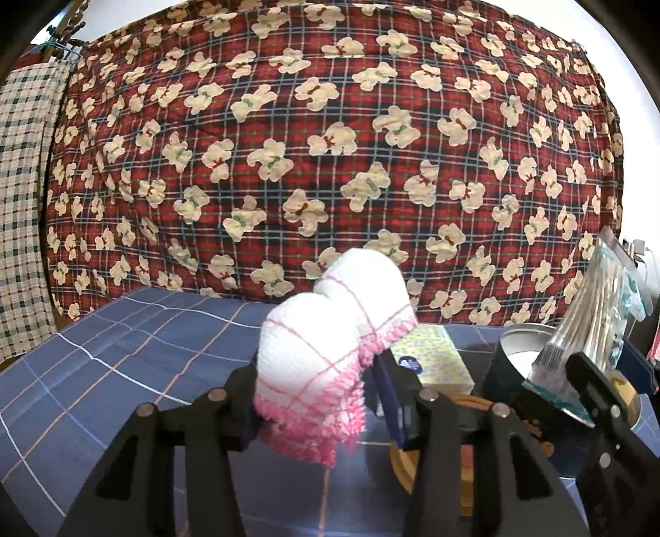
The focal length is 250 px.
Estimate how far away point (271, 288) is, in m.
0.443
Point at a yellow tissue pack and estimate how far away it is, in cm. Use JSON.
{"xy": [438, 366], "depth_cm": 22.2}
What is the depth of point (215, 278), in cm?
45.1
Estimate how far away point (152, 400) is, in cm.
19.4
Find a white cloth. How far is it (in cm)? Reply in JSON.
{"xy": [317, 342], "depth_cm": 8.9}
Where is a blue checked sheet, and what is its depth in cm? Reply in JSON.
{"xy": [152, 345], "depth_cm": 28.1}
